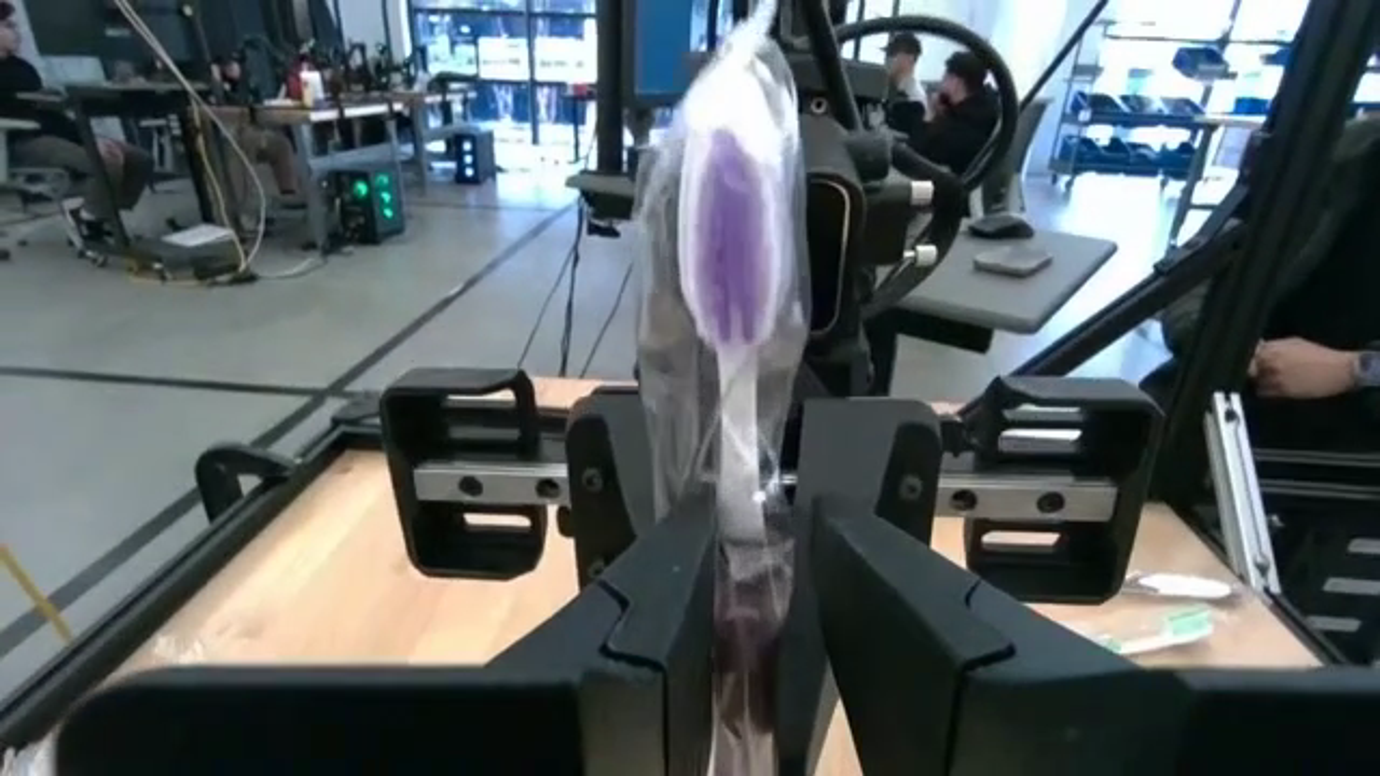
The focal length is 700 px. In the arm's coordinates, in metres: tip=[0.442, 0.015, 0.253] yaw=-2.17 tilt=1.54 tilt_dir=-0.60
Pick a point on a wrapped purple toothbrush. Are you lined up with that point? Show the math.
Wrapped purple toothbrush: at (729, 257)
Going straight down, the gripper lands at: (759, 520)
Gap right in the image ≈ -0.005 m
Gap up in the image ≈ 0.013 m
Image right, in the arm's axes = (cos(yaw), sin(yaw)) = (cos(-2.17), sin(-2.17)) = (-0.564, -0.826)
Image up, in the arm's axes = (-sin(yaw), cos(yaw)) = (0.826, -0.564)
Move = gap right · image right + gap up · image up = -0.005 · (-0.564, -0.826) + 0.013 · (0.826, -0.564) = (0.014, -0.003) m
Goal = tip + move = (0.442, 0.015) + (0.014, -0.003) = (0.456, 0.012) m
Length of the move = √(0.014² + (-0.003)²) = 0.014 m
Lined up (within 0.02 m)? 0.014 < 0.02, so yes
